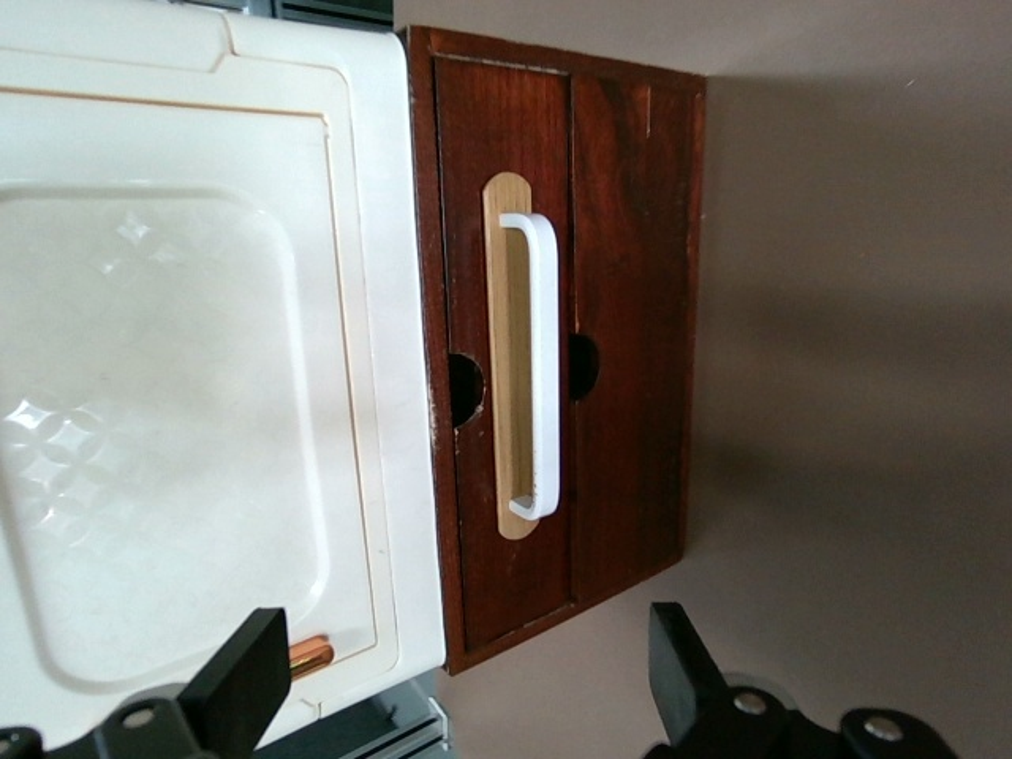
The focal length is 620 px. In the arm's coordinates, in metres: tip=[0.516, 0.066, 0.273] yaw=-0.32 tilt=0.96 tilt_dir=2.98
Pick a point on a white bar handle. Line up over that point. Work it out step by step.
White bar handle: at (539, 505)
Going straight down, the gripper lands at: (913, 396)
Error right in the picture ≈ -0.116 m
Error up in the picture ≈ -0.063 m
Picture right, in the arm's axes = (cos(yaw), sin(yaw)) = (cos(-0.32), sin(-0.32)) = (0.949, -0.315)
Picture up, in the arm's axes = (-sin(yaw), cos(yaw)) = (0.315, 0.949)
Move = error right × picture right + error up × picture up = -0.116 × (0.949, -0.315) + (-0.063) × (0.315, 0.949) = (-0.130, -0.023) m
Target = tip + move = (0.516, 0.066) + (-0.130, -0.023) = (0.386, 0.043) m
Length of the move = √((-0.130)² + (-0.023)²) = 0.132 m
Lined up before the move (within 0.02 m)? 0.132 ≥ 0.02, so no
